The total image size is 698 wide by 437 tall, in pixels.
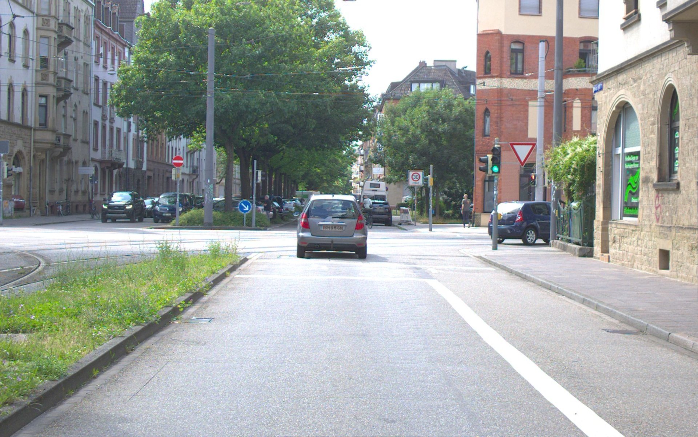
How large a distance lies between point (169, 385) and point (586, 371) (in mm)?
3867

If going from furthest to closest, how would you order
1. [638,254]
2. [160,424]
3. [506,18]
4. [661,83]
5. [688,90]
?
[506,18], [638,254], [661,83], [688,90], [160,424]

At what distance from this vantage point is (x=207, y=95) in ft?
216

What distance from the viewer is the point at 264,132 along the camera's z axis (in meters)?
74.4

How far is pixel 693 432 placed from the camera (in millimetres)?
8558

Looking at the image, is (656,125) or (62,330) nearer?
(62,330)

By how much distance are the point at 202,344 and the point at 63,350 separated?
2794 millimetres

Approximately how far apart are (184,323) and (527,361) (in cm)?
492

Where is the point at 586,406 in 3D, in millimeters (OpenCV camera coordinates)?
(1833, 1462, 9538)

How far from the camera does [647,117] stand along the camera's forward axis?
27525 millimetres

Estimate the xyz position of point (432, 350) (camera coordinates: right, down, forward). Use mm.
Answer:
(883, 1392, 12811)

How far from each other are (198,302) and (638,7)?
15945mm

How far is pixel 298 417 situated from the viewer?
894 cm

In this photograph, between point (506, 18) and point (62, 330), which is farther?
point (506, 18)

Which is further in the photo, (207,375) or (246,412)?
(207,375)

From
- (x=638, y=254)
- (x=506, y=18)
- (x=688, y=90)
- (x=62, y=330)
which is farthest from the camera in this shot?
(x=506, y=18)

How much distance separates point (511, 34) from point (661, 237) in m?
44.8

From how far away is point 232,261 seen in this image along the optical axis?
24.3 metres

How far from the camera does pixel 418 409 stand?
9.20m

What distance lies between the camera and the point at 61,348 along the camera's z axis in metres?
11.2

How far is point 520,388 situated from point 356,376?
142 centimetres

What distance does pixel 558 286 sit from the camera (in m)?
22.7

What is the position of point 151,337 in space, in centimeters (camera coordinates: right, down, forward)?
(-209, 130, 1330)
